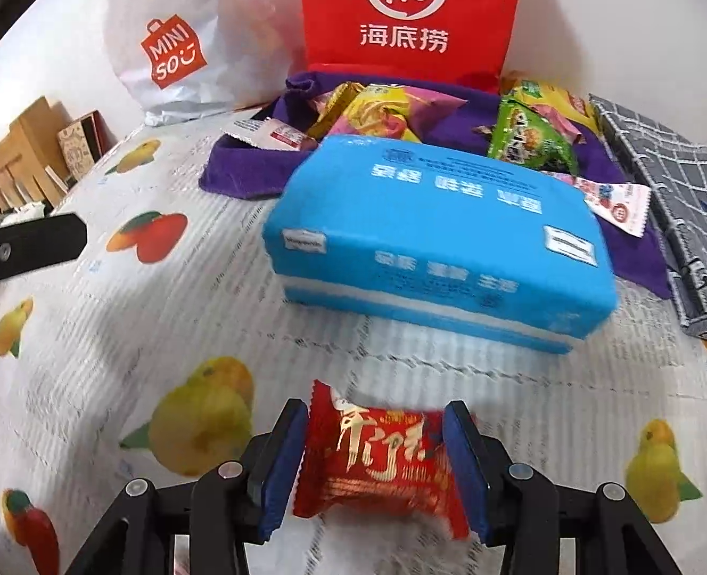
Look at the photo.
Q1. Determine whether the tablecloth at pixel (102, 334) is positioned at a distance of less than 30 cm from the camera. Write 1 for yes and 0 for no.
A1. 1

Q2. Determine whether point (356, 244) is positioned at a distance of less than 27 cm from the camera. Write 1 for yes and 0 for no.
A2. 1

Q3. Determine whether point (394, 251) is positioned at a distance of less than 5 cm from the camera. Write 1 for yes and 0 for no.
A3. 0

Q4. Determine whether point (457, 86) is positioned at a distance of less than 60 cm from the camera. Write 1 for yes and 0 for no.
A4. 1

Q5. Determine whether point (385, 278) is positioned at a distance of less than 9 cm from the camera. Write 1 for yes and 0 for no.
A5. 0

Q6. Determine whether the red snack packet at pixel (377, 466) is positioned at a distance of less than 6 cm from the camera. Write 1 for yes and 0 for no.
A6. 0

